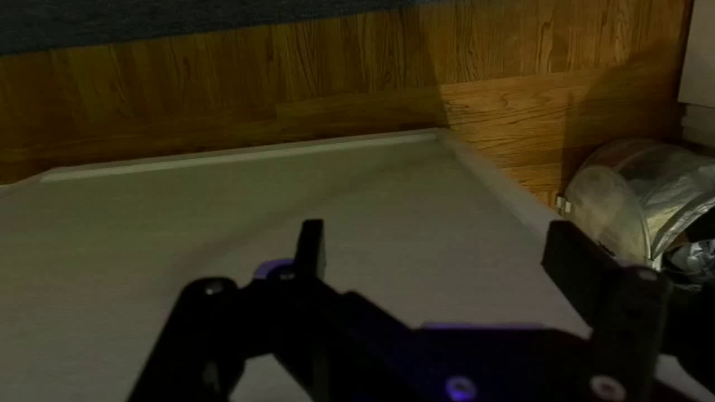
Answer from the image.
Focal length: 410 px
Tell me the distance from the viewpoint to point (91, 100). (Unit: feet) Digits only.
4.5
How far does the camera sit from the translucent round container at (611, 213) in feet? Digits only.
4.0
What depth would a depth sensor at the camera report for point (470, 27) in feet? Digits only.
4.3
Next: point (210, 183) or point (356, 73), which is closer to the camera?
point (210, 183)
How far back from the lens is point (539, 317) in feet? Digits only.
1.4
